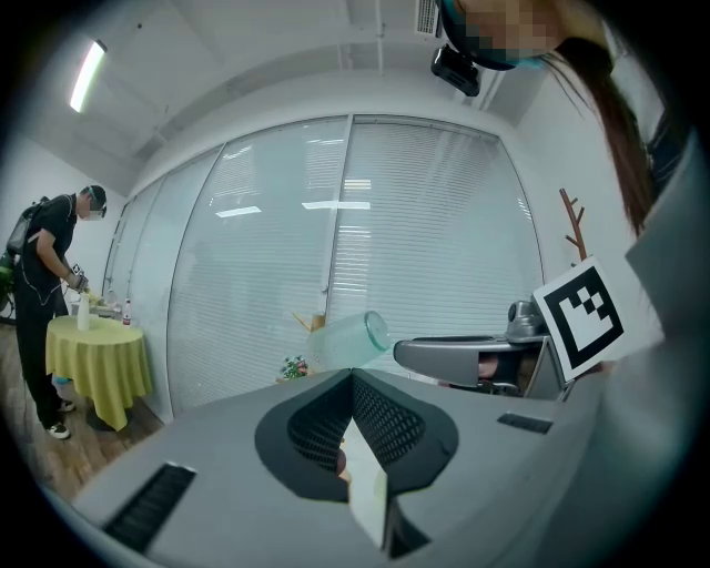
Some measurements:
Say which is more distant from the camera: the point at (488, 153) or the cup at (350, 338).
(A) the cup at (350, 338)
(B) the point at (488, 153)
(B) the point at (488, 153)

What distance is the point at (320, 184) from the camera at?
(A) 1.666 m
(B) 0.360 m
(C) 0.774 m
(C) 0.774 m

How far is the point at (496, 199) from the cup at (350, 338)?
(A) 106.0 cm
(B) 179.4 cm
(A) 106.0 cm

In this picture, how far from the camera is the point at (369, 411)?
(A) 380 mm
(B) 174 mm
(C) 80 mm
(C) 80 mm

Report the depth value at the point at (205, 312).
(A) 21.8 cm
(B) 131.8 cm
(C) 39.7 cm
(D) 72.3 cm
(D) 72.3 cm

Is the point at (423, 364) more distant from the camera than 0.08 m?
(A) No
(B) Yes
(B) Yes

